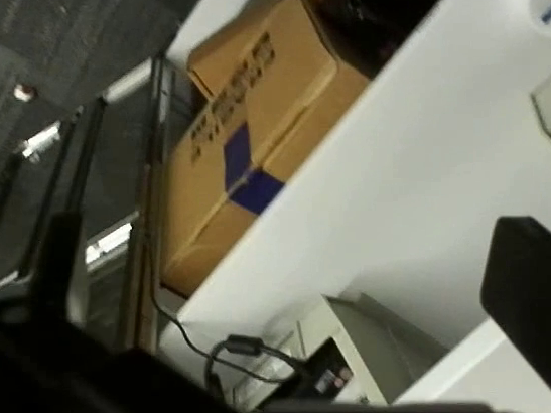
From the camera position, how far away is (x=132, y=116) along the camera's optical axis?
54.57 inches

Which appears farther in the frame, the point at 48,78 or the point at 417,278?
the point at 48,78

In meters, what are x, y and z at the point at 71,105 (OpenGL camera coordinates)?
(-0.513, 0.256, -1.808)

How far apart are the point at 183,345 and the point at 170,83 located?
0.778m

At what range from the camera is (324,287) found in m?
0.764

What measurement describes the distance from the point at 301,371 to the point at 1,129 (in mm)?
1375

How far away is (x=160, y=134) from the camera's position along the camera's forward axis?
1.221 metres

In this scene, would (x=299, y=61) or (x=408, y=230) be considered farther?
(x=299, y=61)

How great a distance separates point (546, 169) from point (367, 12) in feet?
0.846

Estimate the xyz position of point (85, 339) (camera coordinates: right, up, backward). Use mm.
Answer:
(-28, -20, -105)

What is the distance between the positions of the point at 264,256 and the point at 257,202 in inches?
4.49

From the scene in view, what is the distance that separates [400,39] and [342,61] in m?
0.105

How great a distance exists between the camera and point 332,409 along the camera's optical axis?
0.099m

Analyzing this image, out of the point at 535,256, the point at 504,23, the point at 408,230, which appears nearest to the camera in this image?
the point at 535,256

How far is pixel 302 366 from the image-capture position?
70.6cm

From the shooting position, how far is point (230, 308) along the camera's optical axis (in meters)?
0.775

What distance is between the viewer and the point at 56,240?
0.451ft

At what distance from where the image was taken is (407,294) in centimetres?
77.1

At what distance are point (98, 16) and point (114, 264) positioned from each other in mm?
961

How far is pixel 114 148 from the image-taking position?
1.321 meters

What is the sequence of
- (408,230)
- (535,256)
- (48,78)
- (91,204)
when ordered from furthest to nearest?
(48,78)
(91,204)
(408,230)
(535,256)

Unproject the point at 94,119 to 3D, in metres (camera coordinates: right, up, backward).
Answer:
(-0.376, 0.182, -1.501)

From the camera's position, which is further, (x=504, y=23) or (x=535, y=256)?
(x=504, y=23)
